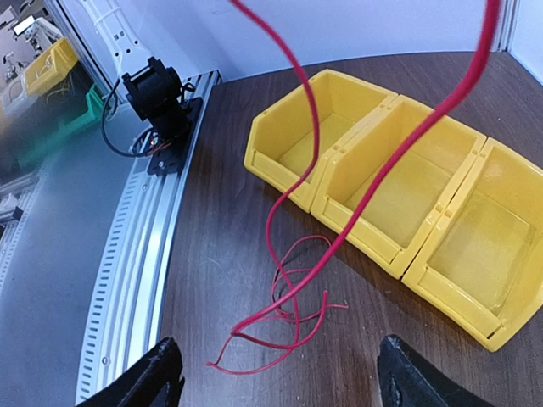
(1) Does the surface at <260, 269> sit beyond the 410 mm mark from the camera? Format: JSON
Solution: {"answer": false}
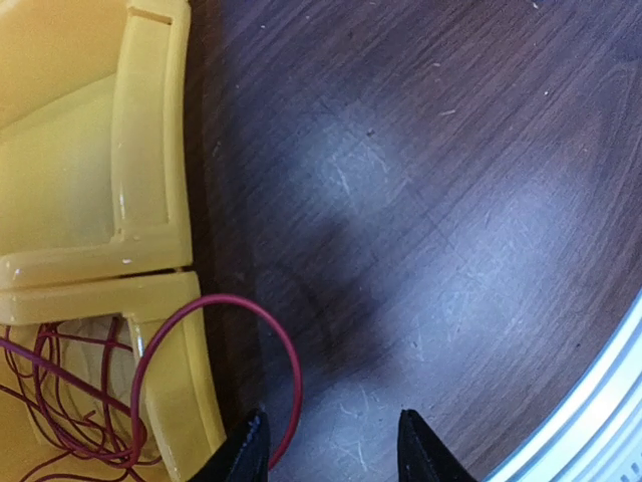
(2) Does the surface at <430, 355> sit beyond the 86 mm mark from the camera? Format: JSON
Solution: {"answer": true}
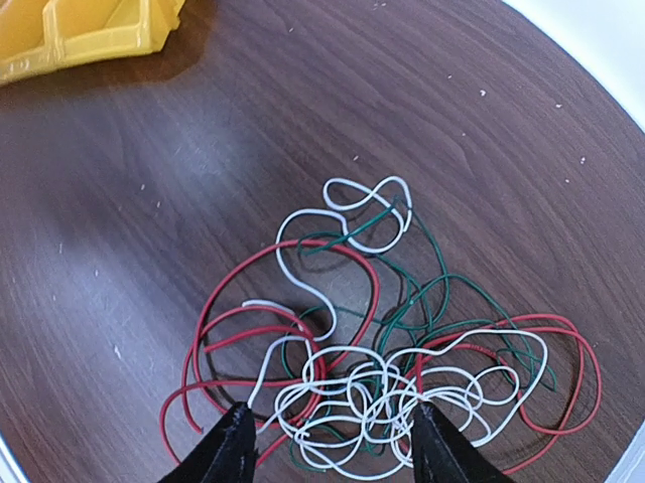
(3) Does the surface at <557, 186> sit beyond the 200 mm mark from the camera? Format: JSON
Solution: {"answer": true}
